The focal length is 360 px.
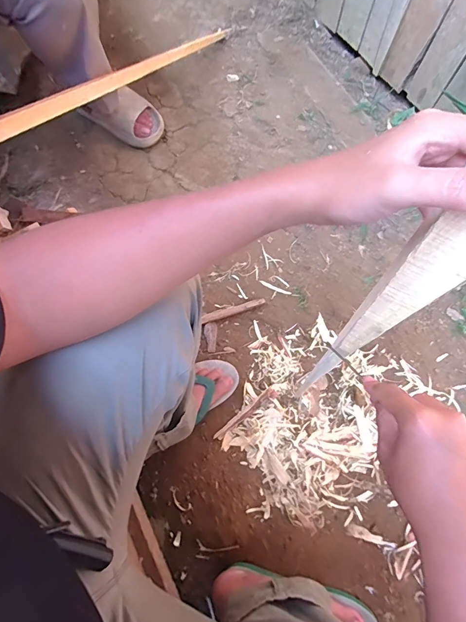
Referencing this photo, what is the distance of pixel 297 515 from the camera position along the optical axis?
25.62 inches

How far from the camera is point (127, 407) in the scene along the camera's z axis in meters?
0.358

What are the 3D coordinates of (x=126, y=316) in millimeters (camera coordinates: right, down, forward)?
(-90, 5, 301)

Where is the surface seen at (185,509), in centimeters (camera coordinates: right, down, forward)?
(-9.1, 37.9, 68.3)

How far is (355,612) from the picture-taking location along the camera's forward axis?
0.593 meters

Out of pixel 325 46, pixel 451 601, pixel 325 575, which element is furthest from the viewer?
pixel 325 46

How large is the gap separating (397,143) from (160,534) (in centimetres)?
74.0

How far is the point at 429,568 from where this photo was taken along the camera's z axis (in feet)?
0.816

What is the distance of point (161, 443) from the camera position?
2.021 ft

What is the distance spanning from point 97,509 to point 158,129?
2.808 ft

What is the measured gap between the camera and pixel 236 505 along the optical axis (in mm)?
671

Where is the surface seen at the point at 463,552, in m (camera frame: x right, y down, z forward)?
(0.156, 0.163, 0.242)

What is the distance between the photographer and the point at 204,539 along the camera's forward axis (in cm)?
66.8

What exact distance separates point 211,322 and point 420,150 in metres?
0.626

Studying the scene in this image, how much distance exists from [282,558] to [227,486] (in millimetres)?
151

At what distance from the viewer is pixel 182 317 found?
0.351 meters

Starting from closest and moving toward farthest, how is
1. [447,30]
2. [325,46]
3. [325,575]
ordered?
[325,575]
[447,30]
[325,46]

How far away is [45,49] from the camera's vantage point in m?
0.646

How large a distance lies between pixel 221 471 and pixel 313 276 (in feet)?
1.551

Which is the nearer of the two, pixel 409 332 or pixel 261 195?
pixel 261 195

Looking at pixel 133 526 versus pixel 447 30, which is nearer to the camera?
pixel 133 526

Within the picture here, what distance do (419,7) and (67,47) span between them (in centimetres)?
75.1

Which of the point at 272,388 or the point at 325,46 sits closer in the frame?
the point at 272,388
